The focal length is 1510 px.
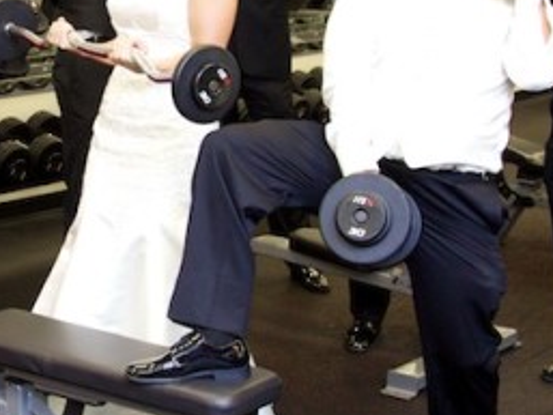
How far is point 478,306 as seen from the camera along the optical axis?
9.94ft

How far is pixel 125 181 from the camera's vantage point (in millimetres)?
3321

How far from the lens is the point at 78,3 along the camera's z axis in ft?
13.2

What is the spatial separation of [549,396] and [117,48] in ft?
5.31

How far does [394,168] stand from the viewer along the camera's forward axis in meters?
3.02

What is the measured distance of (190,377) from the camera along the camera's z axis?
2.85 meters

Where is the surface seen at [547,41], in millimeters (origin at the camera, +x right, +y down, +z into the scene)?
(508, -315, 2938)

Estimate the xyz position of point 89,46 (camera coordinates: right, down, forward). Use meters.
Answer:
(-0.38, -0.33, 3.01)

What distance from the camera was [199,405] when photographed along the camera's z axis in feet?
9.08

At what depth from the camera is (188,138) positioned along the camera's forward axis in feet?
10.8

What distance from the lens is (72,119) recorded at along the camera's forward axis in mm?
3967

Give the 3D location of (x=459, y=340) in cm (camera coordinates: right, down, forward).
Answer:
(35, 26, 304)

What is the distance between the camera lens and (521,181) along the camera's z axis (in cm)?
497
